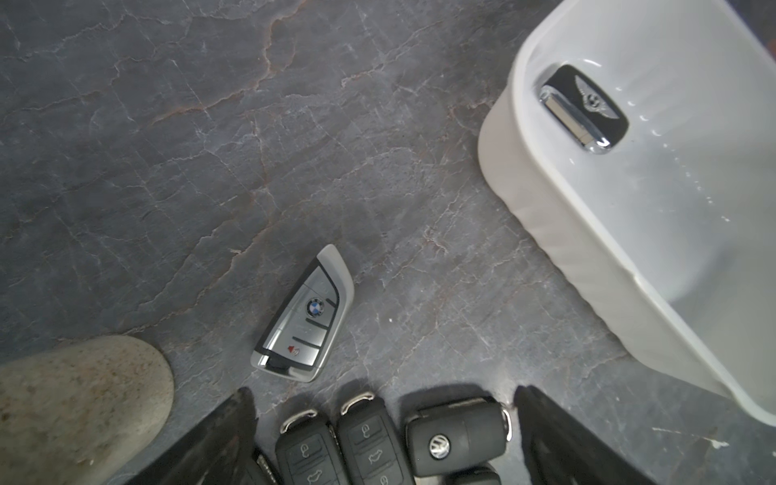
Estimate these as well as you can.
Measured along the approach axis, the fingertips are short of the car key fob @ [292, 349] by 0.053 metres.
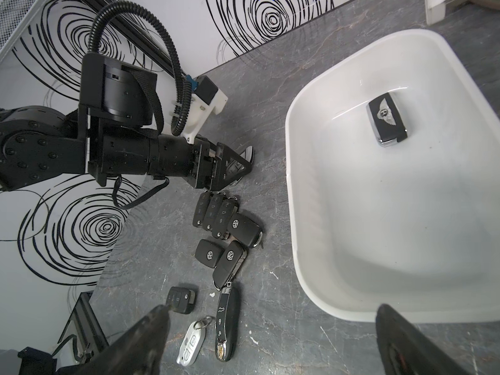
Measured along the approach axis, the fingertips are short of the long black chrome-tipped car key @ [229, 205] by 0.240 metres.
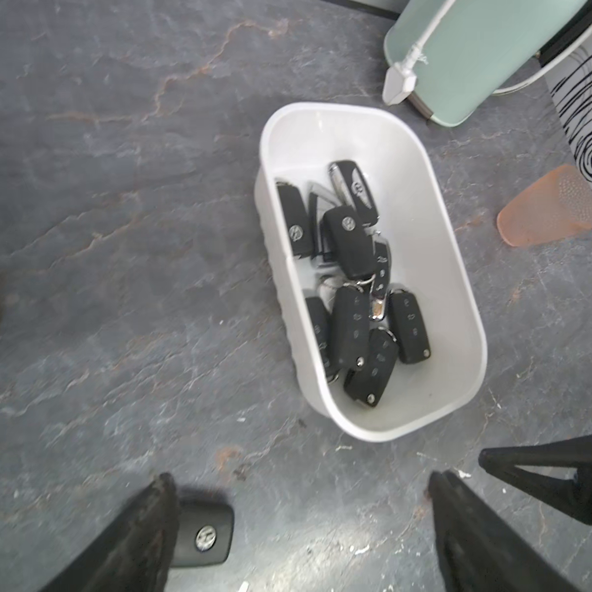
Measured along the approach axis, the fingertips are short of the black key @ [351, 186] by 0.273 metres.
